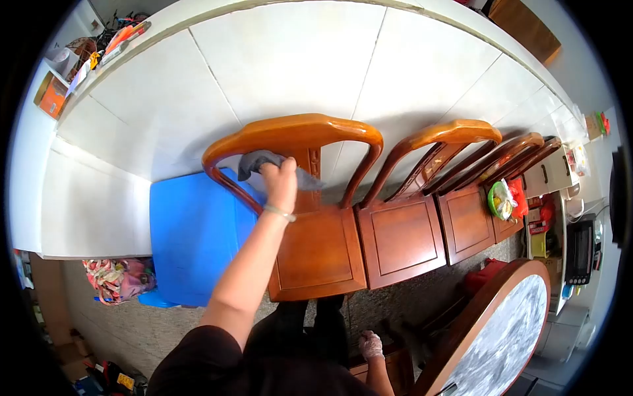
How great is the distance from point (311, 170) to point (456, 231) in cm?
84.5

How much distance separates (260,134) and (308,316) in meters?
1.21

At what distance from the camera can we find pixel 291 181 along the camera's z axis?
1.095 feet

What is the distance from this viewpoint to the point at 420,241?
83.9cm

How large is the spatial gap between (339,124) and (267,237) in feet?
0.74

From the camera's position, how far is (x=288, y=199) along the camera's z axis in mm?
333

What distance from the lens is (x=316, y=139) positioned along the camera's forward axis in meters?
0.36

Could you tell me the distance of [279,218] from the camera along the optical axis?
329 millimetres

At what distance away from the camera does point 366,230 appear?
2.774ft

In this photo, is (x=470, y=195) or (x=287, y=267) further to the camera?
(x=470, y=195)

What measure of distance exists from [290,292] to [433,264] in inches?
26.67

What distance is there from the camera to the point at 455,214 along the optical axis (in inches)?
34.34

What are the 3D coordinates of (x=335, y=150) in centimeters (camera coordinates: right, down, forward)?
(6.0, -16.4, 68.4)

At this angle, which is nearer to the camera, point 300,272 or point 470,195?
point 300,272

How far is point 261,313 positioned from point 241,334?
1109 mm

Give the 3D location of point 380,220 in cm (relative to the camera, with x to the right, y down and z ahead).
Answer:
(27.5, 9.9, 86.1)

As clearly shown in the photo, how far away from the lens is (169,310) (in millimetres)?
1168

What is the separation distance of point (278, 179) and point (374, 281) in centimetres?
68.7

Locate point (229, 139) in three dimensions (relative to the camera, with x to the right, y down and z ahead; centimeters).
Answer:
(-15.7, -10.4, 32.4)

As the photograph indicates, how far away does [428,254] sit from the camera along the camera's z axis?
82.1cm
